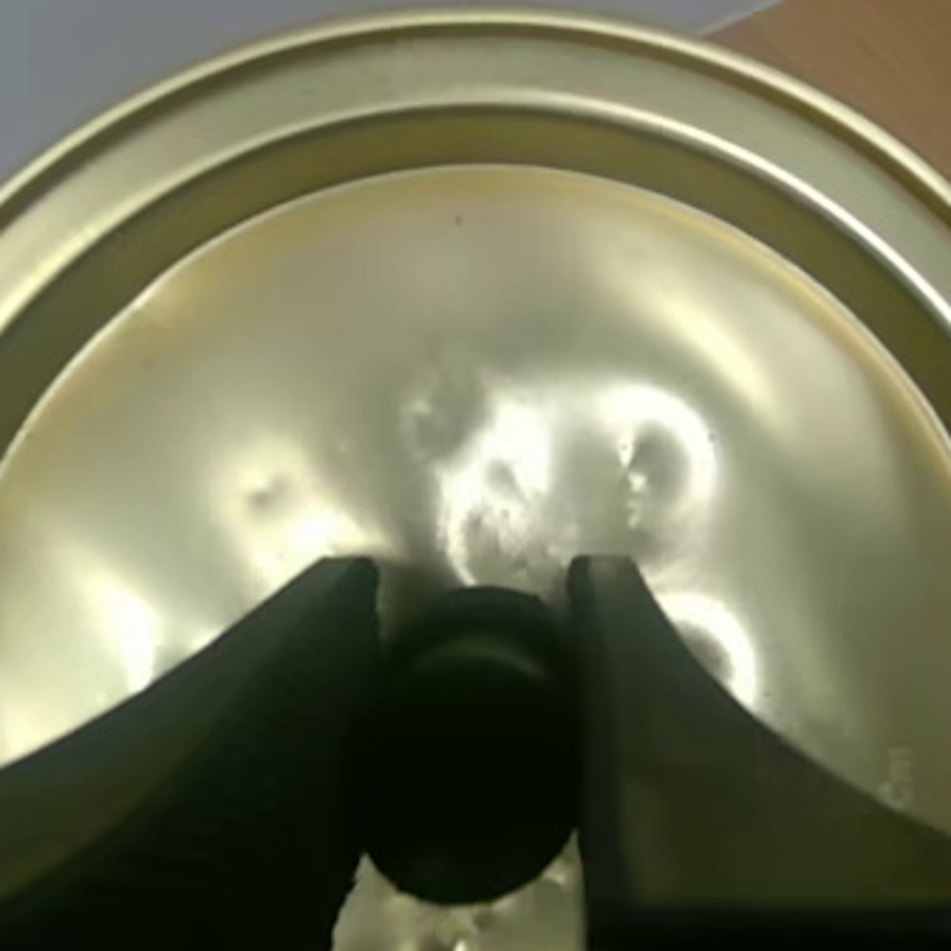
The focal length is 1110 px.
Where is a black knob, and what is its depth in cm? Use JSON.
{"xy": [474, 754], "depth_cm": 11.0}
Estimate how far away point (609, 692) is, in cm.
8.8
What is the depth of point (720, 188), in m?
0.140
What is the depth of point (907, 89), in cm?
37.8
